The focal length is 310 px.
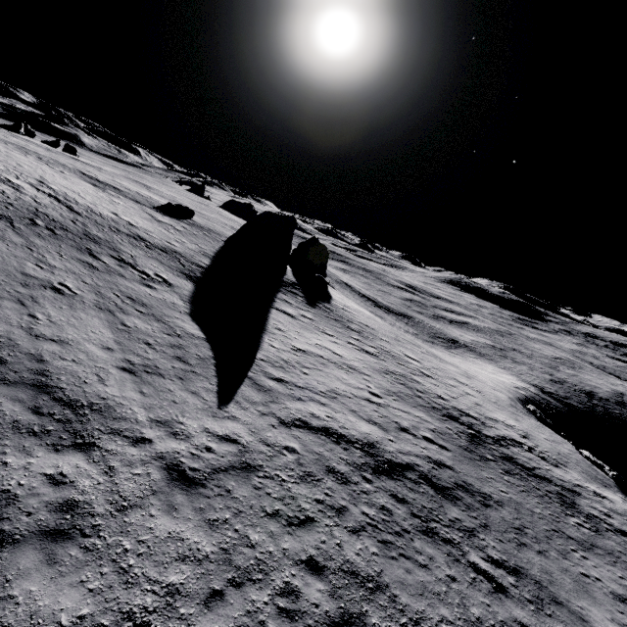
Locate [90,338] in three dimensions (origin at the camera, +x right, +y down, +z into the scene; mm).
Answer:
(-7676, 860, 10797)

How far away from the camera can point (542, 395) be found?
61.4 metres

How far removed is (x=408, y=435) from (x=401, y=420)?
1073 mm

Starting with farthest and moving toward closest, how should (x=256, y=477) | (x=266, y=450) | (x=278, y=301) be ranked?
(x=278, y=301), (x=266, y=450), (x=256, y=477)

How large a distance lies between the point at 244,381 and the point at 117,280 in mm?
8441

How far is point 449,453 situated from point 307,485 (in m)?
8.40

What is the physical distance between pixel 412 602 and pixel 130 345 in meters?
11.5

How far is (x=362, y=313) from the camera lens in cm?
3978

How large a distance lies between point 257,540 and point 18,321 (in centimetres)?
962

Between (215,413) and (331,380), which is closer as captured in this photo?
(215,413)

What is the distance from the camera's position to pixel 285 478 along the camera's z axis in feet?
29.9

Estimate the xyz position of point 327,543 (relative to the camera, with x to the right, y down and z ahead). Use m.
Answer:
(0.35, 5.72, 7.81)

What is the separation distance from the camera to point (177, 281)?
19125 millimetres

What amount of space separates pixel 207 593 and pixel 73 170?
134 feet

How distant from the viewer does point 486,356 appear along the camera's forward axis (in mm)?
77000

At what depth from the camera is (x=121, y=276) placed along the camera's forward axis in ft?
52.4

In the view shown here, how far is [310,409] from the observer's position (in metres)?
13.1

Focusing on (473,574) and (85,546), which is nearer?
(85,546)

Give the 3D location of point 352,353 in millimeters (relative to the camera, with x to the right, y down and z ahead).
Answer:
(2617, 2684, 21203)

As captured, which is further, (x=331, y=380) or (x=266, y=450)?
(x=331, y=380)

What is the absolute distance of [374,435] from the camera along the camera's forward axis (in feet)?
43.2

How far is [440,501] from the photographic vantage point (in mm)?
11078

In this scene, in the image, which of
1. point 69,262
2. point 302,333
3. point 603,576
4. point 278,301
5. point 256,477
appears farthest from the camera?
point 278,301
